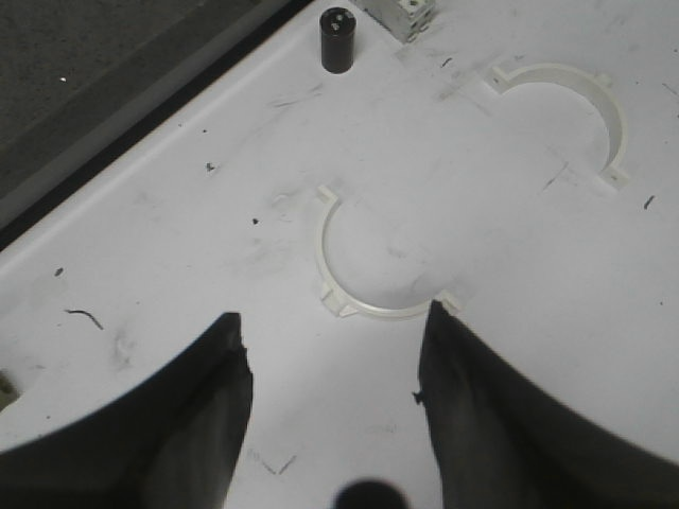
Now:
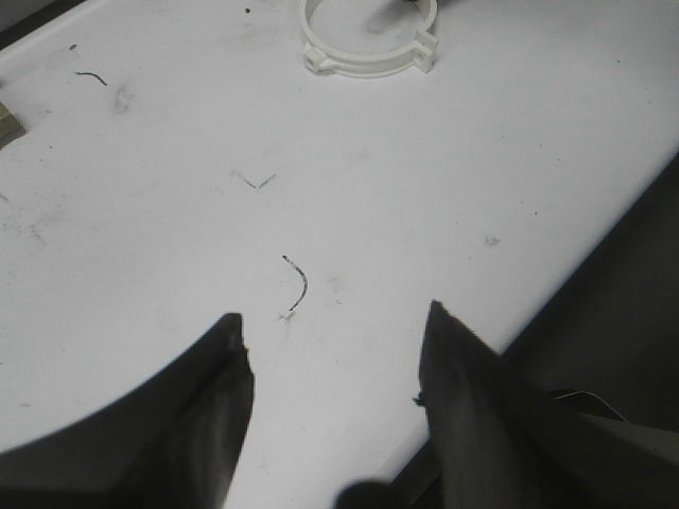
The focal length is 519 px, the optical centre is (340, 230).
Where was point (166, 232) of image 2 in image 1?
out of view
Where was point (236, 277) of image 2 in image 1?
out of view
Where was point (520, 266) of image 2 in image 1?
out of view
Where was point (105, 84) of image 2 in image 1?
[101, 327]
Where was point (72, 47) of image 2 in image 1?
[58, 272]
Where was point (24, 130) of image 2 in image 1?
[17, 395]
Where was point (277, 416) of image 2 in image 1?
out of view
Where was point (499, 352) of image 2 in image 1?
out of view
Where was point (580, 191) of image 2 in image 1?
hidden
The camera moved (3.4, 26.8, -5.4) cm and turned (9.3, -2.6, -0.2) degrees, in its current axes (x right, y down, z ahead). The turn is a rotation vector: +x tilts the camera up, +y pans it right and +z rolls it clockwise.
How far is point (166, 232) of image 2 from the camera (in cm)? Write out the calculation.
Match in image 1: out of view, so can't triangulate
Depth by eye ≈ 38.5 cm
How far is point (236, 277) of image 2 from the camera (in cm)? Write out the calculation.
Match in image 1: out of view, so can't triangulate
Depth by eye ≈ 36.7 cm
